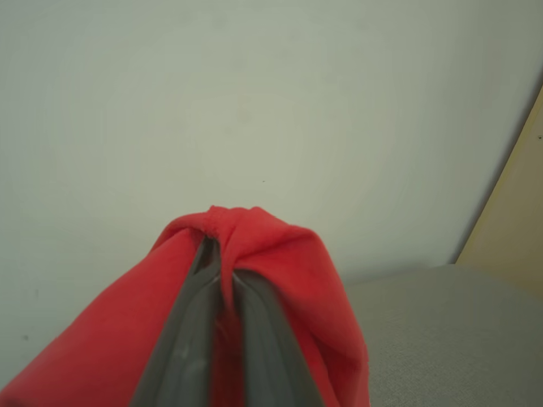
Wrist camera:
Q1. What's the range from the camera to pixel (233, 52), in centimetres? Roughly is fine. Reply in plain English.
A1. It's roughly 37 cm from the lens.

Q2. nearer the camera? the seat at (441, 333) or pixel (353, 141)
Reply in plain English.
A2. The seat at (441, 333) sits closer.

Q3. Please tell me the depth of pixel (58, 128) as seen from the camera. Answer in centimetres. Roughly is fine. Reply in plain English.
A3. Roughly 31 cm from the viewpoint.

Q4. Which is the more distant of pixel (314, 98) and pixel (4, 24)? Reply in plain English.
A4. Pixel (314, 98) is the more distant one.

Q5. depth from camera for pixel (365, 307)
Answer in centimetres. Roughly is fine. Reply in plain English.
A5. I'd say 46 cm.

